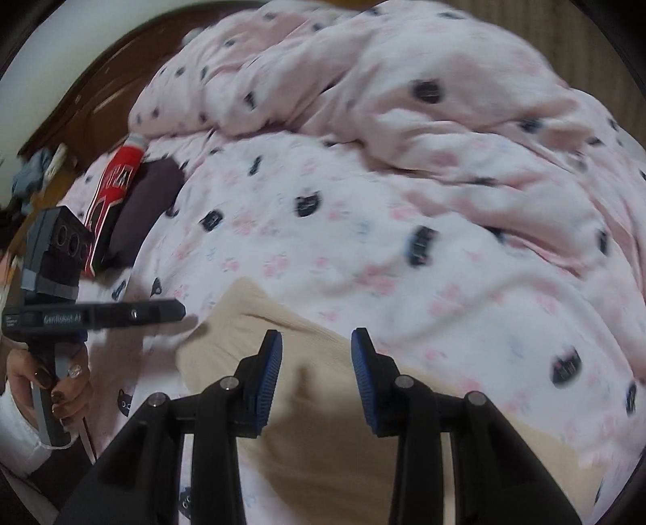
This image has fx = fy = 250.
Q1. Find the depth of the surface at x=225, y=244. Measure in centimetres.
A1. About 27.4 cm.

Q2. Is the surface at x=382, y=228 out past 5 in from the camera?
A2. yep

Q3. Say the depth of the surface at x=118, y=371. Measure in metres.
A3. Depth: 0.187 m.

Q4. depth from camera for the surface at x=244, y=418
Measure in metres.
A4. About 0.067 m.

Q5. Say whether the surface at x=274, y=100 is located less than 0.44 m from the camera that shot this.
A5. yep

